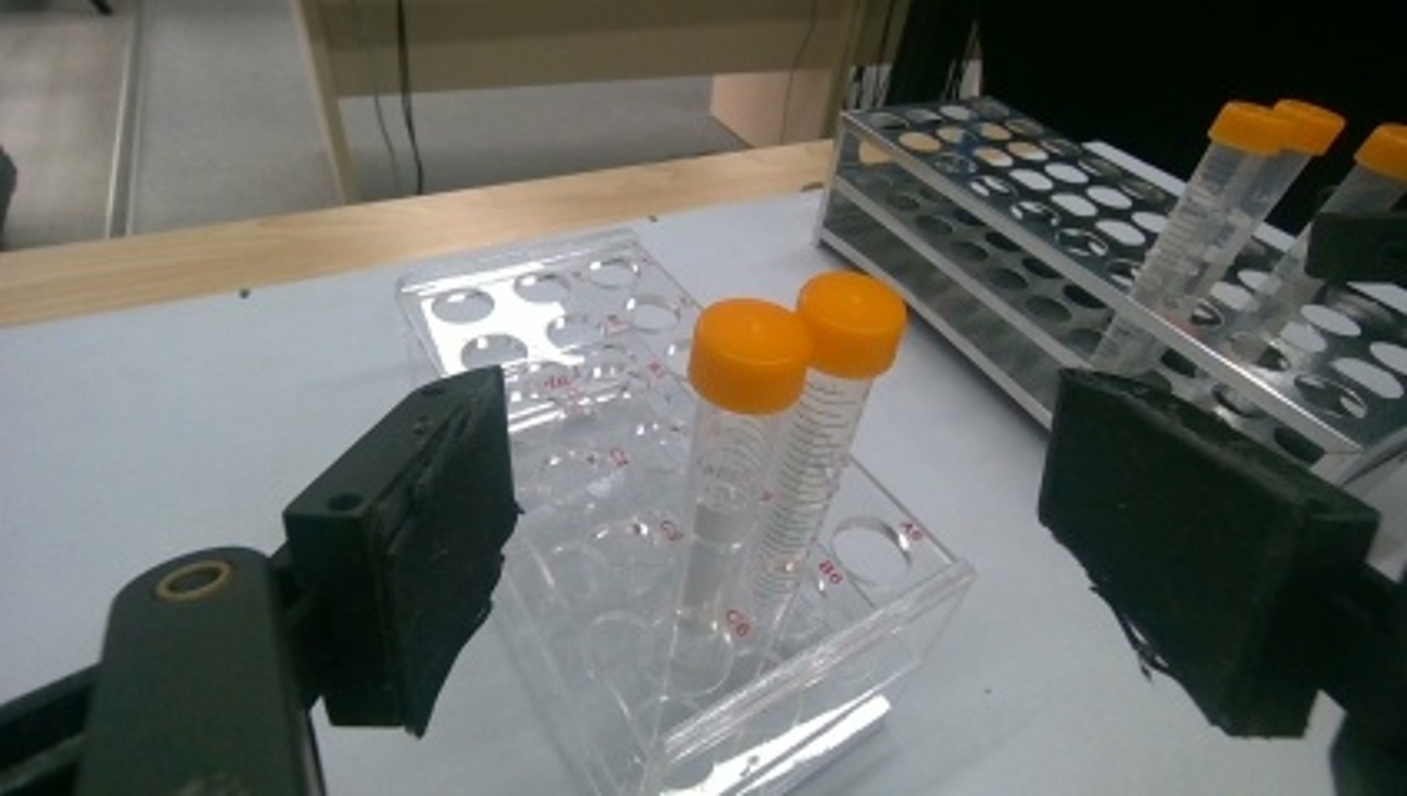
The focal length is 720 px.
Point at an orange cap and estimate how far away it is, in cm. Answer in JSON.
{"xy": [748, 356], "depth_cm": 12.0}
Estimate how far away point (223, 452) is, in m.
0.246
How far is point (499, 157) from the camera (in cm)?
199.6
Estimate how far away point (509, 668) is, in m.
0.201
